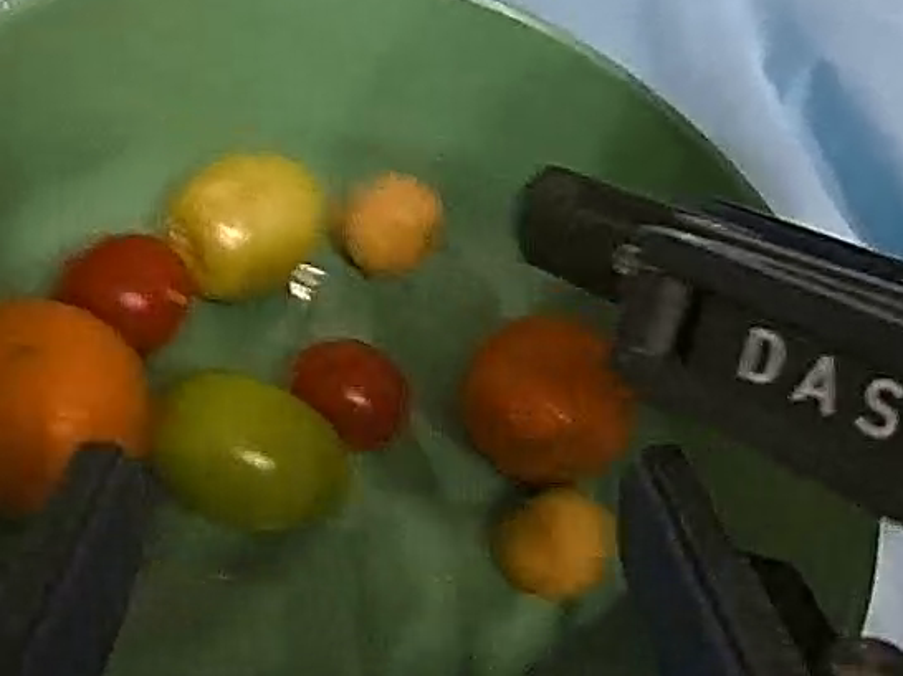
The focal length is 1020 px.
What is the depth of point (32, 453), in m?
0.177
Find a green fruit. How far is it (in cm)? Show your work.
Pixel: (238, 445)
Opposite edges: (154, 423), (344, 486)
Span in the image = √((344 - 154)² + (486 - 423)²) = 200 px
Physical span ≈ 4.1 cm
Depth = focal length × physical span / span in the image = 1020 × 4.1 / 200 = 20.9 cm
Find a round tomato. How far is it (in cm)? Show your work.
Pixel: (128, 281)
Opposite edges: (83, 250), (184, 318)
Span in the image = √((184 - 83)² + (318 - 250)²) = 122 px
Physical span ≈ 2.8 cm
Depth = focal length × physical span / span in the image = 1020 × 2.8 / 122 = 23.4 cm
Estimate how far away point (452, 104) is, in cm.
26.2
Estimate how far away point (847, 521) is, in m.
0.180
